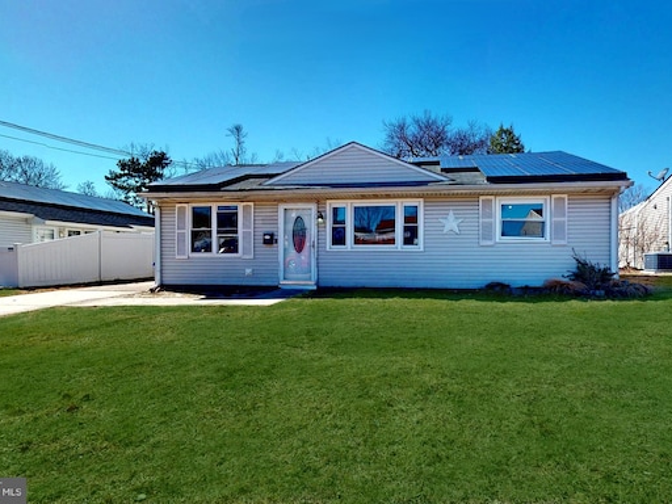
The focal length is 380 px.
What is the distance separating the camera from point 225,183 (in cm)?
1148

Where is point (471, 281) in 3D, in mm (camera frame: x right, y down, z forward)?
(3573, 771, 9775)

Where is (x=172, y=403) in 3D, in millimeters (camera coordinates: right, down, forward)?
(-1401, 1311, 3434)

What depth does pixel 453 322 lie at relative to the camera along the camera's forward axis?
5950 mm

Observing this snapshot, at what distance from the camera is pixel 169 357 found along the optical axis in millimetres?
4694

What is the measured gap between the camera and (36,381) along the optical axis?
4.06 meters

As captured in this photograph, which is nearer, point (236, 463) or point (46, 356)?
point (236, 463)

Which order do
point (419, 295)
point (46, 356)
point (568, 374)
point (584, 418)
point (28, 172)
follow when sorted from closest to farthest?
point (584, 418), point (568, 374), point (46, 356), point (419, 295), point (28, 172)

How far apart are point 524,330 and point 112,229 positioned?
23512 millimetres

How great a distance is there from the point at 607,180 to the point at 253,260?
927 centimetres

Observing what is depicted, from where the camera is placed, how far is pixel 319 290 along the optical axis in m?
10.2

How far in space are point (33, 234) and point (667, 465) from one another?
24.6 m

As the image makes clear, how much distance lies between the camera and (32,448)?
280cm

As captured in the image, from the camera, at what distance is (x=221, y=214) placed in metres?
11.3

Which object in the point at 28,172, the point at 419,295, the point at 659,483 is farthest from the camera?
the point at 28,172

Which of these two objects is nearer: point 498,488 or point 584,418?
point 498,488

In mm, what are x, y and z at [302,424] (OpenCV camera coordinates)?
(-246, 1315, 2948)

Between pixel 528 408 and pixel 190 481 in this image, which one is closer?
pixel 190 481

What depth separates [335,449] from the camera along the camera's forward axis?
2.58 metres

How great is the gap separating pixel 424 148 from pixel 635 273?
2047 centimetres

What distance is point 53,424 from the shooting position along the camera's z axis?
124 inches

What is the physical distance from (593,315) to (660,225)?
15.4 meters

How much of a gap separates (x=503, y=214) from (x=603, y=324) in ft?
15.0
